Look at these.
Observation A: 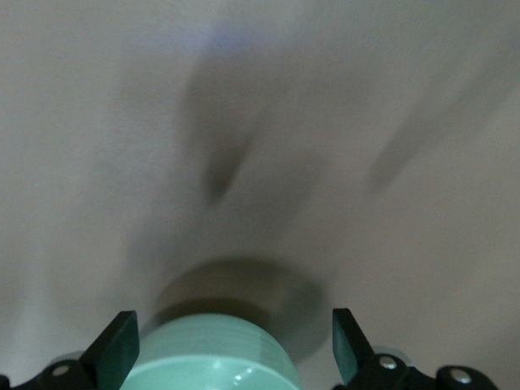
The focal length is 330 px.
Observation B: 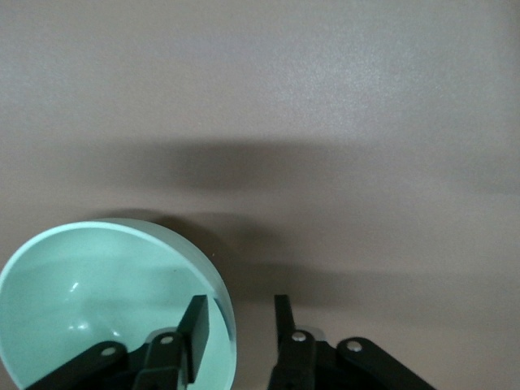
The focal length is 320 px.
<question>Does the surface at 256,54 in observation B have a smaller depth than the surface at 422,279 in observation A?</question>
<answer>Yes.</answer>
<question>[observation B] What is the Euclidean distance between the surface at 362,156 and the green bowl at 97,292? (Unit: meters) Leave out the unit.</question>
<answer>0.194</answer>
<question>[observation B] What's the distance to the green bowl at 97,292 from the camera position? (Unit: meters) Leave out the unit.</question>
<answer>0.213</answer>
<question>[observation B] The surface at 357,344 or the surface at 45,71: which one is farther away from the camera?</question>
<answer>surface at 45,71</answer>
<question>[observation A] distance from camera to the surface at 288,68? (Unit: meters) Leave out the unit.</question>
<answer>0.163</answer>
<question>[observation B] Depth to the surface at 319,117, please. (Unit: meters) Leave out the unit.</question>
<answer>0.181</answer>
